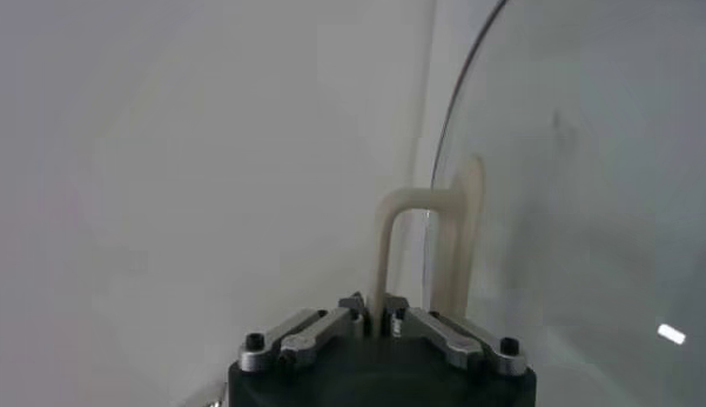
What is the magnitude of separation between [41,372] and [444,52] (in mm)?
674

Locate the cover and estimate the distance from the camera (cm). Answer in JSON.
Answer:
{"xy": [591, 198], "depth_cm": 16.8}

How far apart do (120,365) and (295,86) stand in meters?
0.457

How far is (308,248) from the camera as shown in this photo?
49.1 centimetres

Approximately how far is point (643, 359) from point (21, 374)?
2.357ft

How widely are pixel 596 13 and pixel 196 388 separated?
21.99 inches

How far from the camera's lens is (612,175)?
157mm

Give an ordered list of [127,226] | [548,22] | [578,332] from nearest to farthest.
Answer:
[578,332], [548,22], [127,226]

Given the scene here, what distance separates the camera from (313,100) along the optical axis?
1.420 feet

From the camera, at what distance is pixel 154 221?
1.551 ft

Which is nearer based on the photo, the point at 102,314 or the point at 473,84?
the point at 473,84

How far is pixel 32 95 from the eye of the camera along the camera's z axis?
41.9cm

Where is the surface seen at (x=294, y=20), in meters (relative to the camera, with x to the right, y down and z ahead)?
(-0.062, -0.192, 0.406)

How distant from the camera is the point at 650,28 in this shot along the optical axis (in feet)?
0.467

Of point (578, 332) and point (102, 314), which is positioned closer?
point (578, 332)

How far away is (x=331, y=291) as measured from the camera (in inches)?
20.17

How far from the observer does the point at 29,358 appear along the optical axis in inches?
20.90

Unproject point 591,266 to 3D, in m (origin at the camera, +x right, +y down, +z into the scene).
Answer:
(0.103, 0.027, 0.165)
